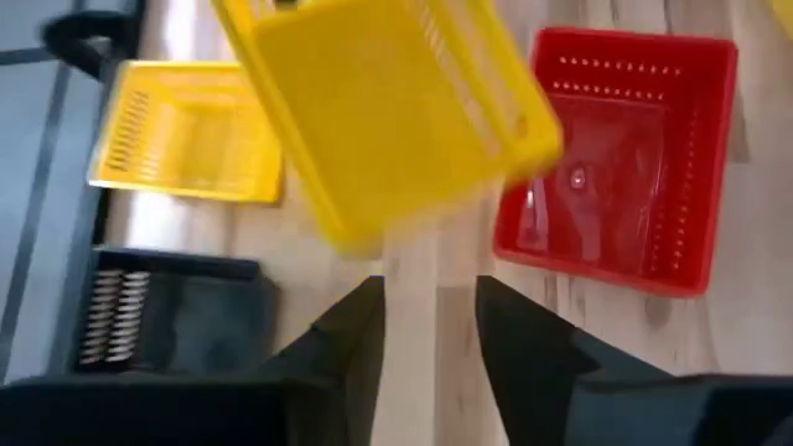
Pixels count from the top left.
The lateral shift required before the jaws line up with the red basket at (610, 222) is 142mm right.
To be in line with the black basket at (177, 311), the fingertips should slide 205mm left.
The left-right offset of the yellow basket at (188, 143) with respect to the end effector is 213mm left.
The forward distance from the fingertips along the gripper's axis to the yellow basket at (188, 143) is 289mm.
The black basket at (177, 311) lies at roughly 349mm from the camera.
